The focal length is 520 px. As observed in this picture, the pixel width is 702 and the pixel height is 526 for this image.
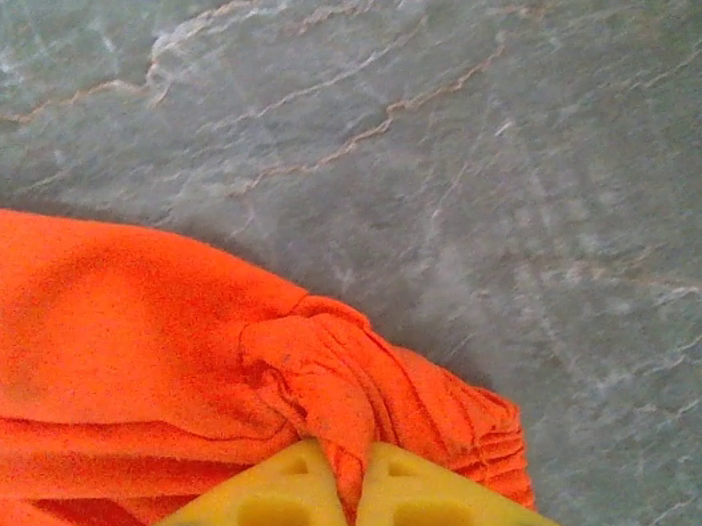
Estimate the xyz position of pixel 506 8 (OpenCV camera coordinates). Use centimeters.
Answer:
(3.0, -5.0, 10.2)

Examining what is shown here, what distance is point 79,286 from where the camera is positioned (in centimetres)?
10.1

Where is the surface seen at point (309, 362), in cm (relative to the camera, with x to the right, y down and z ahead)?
(-0.8, 1.9, 9.9)

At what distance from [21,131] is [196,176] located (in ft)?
0.116

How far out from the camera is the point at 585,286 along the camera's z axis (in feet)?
0.349

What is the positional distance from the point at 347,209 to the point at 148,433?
5.9 cm

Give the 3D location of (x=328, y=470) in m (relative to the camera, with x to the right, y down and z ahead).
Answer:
(-0.004, 0.032, 0.080)

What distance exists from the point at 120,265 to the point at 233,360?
2.8 cm

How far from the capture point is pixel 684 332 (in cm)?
10.7

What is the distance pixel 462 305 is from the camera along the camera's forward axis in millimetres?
107

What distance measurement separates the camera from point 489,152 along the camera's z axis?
104 millimetres

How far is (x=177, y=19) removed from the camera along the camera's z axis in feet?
0.334

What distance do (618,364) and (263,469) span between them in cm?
7.6

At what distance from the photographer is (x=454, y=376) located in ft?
0.348

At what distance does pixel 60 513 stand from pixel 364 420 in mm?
67

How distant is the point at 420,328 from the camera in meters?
0.107

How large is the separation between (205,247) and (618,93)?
8.7 centimetres

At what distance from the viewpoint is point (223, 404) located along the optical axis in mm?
102
